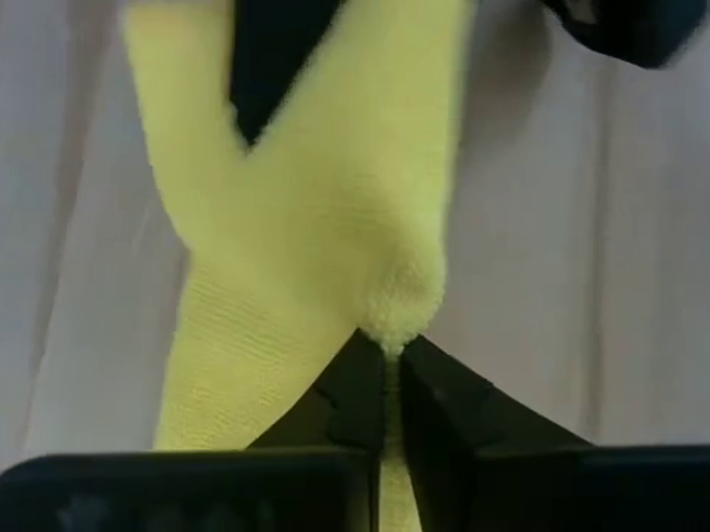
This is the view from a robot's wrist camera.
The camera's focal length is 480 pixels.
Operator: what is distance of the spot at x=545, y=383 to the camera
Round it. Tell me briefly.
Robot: Looking through the camera, the spot at x=545, y=383 is about 16 cm away.
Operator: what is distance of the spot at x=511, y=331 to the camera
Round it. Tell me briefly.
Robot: Looking through the camera, the spot at x=511, y=331 is about 16 cm away.
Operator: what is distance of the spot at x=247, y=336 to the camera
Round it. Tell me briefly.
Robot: Looking through the camera, the spot at x=247, y=336 is about 11 cm away.
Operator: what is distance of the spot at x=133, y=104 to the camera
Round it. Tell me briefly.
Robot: Looking through the camera, the spot at x=133, y=104 is about 18 cm away.
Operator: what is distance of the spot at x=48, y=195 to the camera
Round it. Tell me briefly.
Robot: Looking through the camera, the spot at x=48, y=195 is about 18 cm away.
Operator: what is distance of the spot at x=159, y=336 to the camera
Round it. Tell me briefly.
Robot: Looking through the camera, the spot at x=159, y=336 is about 17 cm away.
